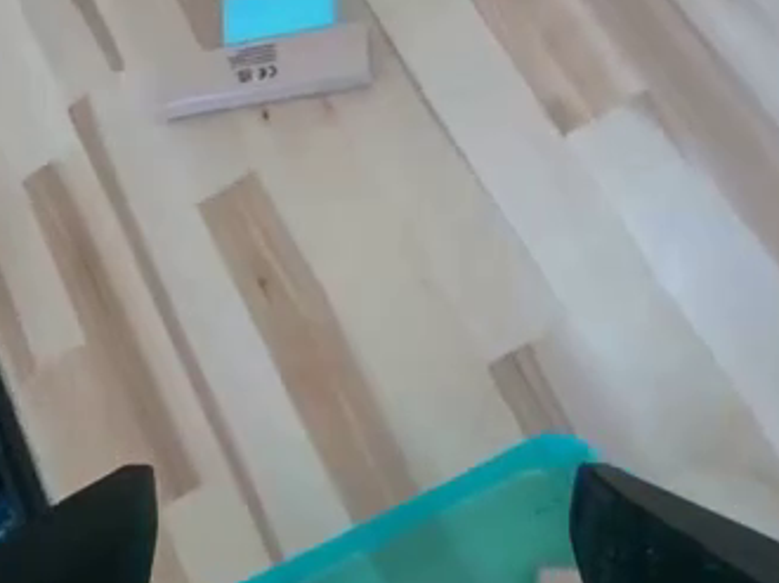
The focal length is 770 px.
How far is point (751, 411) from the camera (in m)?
0.328
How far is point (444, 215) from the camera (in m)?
0.382
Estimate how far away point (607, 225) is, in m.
0.359
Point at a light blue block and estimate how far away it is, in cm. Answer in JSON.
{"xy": [293, 8], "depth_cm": 41.1}
